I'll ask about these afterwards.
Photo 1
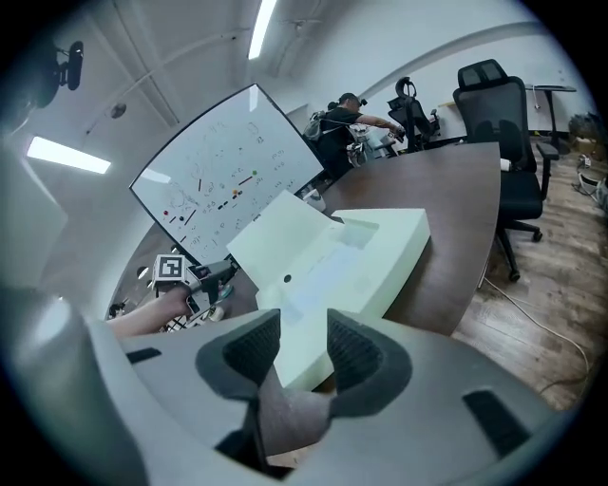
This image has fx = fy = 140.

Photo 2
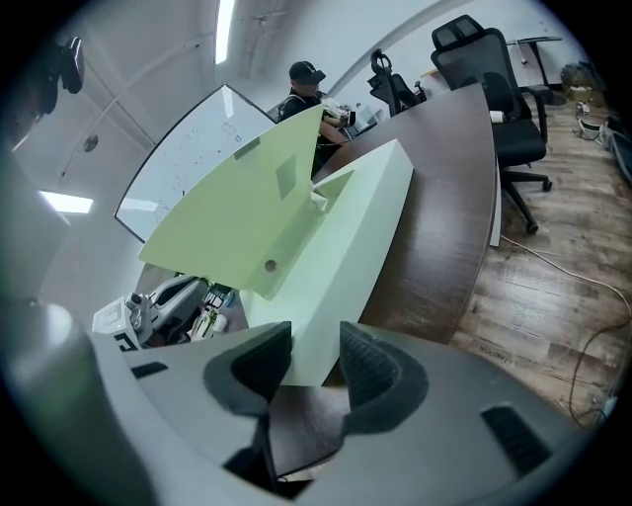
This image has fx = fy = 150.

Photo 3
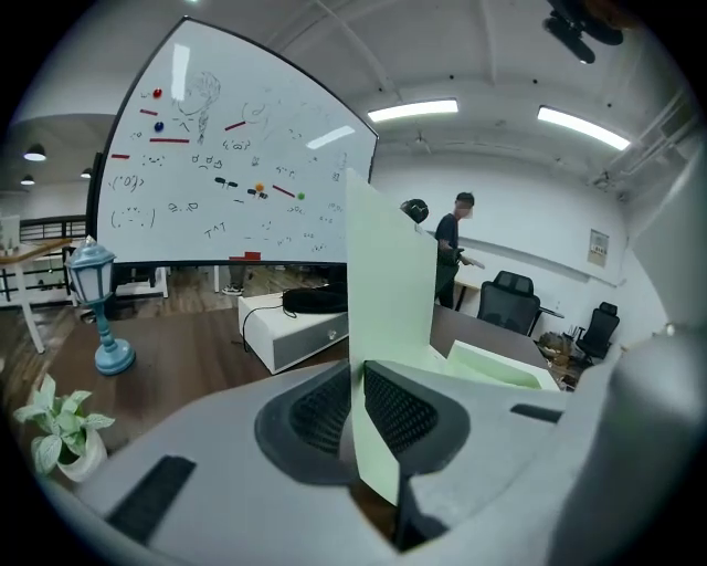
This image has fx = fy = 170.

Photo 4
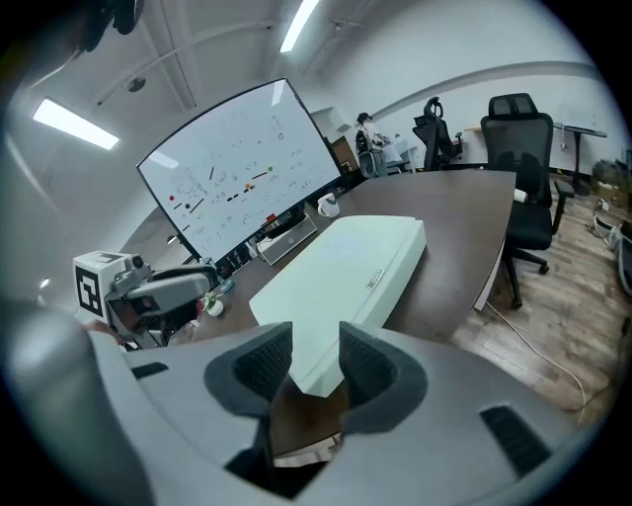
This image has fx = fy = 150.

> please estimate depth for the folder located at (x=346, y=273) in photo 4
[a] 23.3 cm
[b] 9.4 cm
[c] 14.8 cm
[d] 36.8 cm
a
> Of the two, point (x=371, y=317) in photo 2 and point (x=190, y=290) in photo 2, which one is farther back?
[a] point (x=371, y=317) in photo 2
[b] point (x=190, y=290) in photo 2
b
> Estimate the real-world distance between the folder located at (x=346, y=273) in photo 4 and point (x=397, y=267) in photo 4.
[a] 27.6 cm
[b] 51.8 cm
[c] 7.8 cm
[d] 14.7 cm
c
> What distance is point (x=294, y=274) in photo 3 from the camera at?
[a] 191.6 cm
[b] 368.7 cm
b
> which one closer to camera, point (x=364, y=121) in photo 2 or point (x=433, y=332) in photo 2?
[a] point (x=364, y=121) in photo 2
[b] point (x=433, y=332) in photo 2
b
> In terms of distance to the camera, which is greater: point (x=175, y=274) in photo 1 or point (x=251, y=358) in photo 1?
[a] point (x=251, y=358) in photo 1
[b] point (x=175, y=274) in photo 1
b
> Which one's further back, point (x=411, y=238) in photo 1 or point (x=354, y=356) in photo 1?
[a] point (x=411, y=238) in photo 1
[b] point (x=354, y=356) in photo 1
a
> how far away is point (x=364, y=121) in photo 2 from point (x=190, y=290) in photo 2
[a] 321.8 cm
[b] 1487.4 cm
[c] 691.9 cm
a
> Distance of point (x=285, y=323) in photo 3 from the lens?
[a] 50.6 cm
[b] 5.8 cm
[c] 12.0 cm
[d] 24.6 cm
d
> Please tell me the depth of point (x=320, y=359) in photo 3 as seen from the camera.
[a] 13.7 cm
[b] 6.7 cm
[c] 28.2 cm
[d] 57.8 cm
c
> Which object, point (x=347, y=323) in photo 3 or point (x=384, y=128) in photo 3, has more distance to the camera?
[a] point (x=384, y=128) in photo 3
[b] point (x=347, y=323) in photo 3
a
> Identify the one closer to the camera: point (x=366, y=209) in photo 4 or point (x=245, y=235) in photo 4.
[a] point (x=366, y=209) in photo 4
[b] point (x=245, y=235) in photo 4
a
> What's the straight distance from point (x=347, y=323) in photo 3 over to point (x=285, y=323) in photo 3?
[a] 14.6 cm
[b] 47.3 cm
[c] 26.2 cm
a
